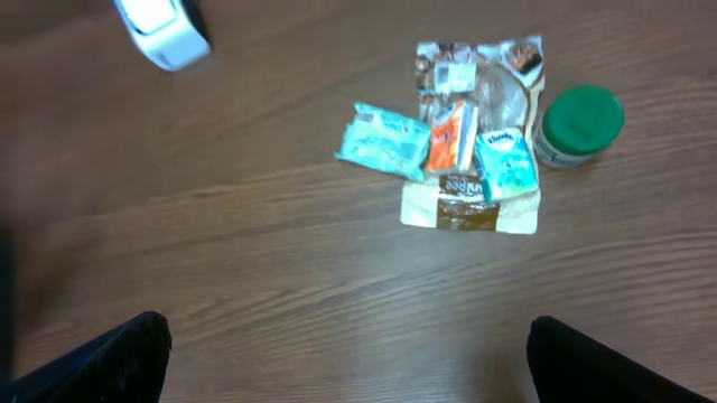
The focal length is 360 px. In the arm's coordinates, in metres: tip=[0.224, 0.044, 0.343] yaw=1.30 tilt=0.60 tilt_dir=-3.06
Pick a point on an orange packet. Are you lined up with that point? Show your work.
Orange packet: at (454, 124)
Spot straight below the gripper: (424, 266)
Error right in the picture: about 0.038 m
Error up in the picture: about 0.153 m
Picture right, in the arm's axes = (cos(yaw), sin(yaw)) = (cos(1.30), sin(1.30)) = (0.267, 0.964)
Picture up, in the arm's axes = (-sin(yaw), cos(yaw)) = (-0.964, 0.267)
Move = error right * picture right + error up * picture up = 0.038 * (0.267, 0.964) + 0.153 * (-0.964, 0.267) = (-0.137, 0.077) m
Target = tip + move = (0.224, 0.044) + (-0.137, 0.077) = (0.087, 0.121) m
Length of the move = sqrt((-0.137)^2 + 0.077^2) = 0.157 m
Lined up (within 0.02 m)? 0.157 >= 0.02, so no
